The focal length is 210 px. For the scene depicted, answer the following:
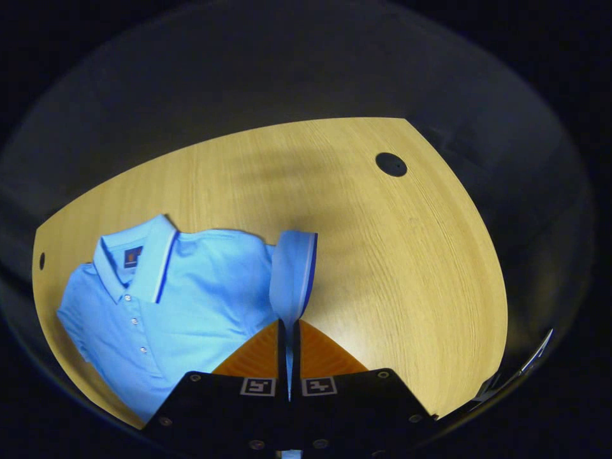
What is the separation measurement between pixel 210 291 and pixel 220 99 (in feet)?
0.933

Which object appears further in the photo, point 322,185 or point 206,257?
point 322,185

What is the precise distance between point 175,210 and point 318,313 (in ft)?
0.790

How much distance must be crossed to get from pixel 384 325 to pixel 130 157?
1.580 feet

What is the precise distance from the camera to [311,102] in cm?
27.3

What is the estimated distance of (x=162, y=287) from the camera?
0.633 ft

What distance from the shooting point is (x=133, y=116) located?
6.39 inches

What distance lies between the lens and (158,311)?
0.176m

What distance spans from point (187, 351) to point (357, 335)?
19.1cm

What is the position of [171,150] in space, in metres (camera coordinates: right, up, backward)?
(-0.235, 0.165, -0.283)

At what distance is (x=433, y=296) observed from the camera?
0.210m

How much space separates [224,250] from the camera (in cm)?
22.3

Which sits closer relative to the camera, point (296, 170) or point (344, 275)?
point (344, 275)

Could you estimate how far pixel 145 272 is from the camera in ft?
0.620

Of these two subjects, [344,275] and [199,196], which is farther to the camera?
[199,196]

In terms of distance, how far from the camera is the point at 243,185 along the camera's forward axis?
0.266 meters

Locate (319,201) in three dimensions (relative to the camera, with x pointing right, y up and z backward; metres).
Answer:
(0.017, 0.041, -0.260)

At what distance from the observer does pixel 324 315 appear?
0.198 metres

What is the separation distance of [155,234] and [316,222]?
211mm

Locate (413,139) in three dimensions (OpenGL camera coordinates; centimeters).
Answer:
(22.3, 20.5, -33.9)

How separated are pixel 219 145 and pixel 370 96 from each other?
0.927 ft
